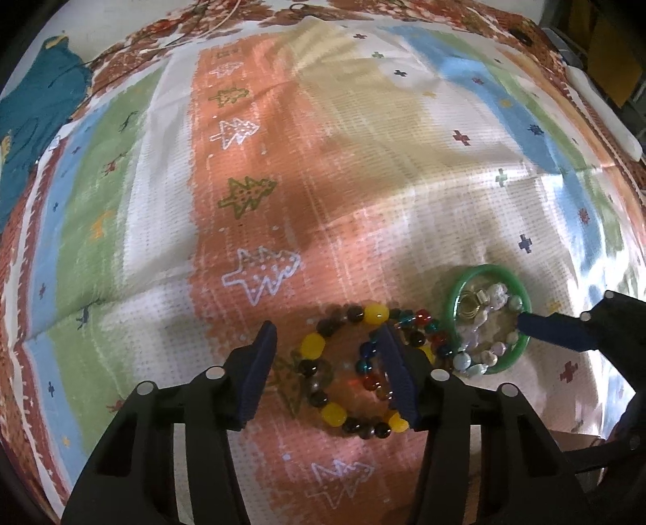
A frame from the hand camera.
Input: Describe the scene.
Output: A colourful striped cloth with small tree and cross patterns is spread out, with brown patterned fabric around its edges. Several beaded loops and a green ring lie on it near dark gripper fingers with blue tips. A teal piece of fabric sits at the upper left.
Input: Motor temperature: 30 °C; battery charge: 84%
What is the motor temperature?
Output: The motor temperature is 30 °C.
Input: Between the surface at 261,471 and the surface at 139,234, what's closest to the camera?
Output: The surface at 261,471
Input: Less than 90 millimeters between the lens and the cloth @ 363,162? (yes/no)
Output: No
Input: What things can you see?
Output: I can see a striped patterned cloth, beaded loops, a green ring, teal fabric, brown patterned fabric and dark gripper fingers with blue tips.
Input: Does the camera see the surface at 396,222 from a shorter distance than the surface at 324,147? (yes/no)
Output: Yes
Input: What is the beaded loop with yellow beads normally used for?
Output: Wearing on the wrist as jewellery
